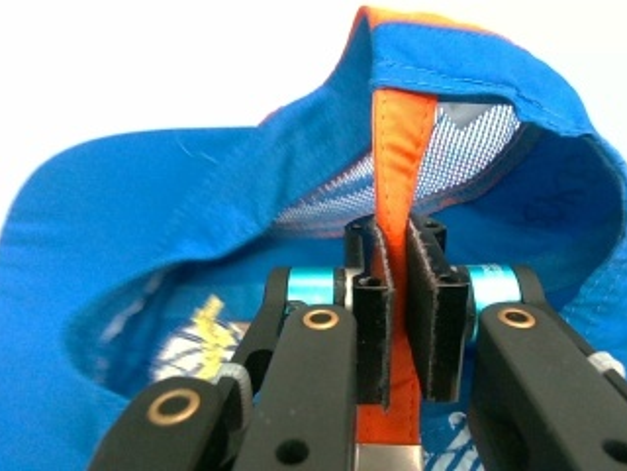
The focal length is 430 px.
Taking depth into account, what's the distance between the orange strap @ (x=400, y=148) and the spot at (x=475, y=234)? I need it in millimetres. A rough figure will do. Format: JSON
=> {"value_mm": 70}
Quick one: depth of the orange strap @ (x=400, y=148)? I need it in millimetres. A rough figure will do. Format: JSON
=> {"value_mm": 109}
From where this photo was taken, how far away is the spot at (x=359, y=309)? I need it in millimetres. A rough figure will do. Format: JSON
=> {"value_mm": 82}
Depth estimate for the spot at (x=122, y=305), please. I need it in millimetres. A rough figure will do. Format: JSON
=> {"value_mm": 154}
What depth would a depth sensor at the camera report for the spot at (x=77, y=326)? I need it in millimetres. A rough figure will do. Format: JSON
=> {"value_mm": 143}
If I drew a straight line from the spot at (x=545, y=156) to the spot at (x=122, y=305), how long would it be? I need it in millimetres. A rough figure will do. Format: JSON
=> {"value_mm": 152}
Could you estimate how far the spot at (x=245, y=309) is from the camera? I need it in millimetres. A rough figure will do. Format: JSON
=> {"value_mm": 161}
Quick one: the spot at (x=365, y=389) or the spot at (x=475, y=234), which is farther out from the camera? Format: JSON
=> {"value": "spot at (x=475, y=234)"}
